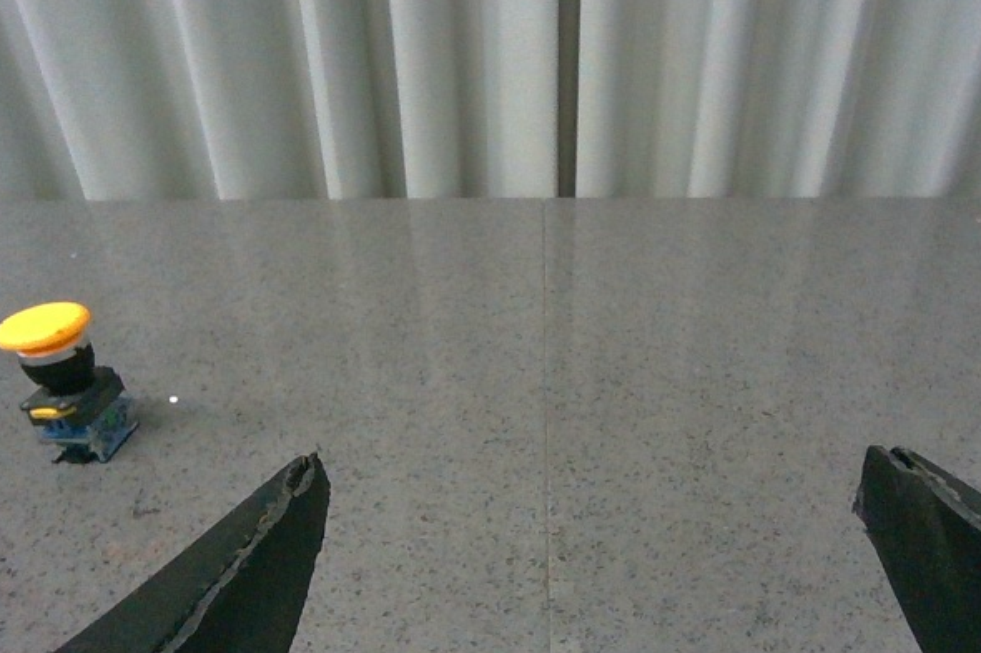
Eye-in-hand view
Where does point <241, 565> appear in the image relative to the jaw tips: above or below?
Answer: Below.
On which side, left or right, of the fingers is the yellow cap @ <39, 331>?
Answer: Left.
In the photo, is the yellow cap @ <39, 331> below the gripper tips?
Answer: No.
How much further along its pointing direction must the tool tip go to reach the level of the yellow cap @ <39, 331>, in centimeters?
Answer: 19.1 cm.
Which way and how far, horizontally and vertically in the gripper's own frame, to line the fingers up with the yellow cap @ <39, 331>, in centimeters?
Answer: Left 23.7 cm; down 8.9 cm.
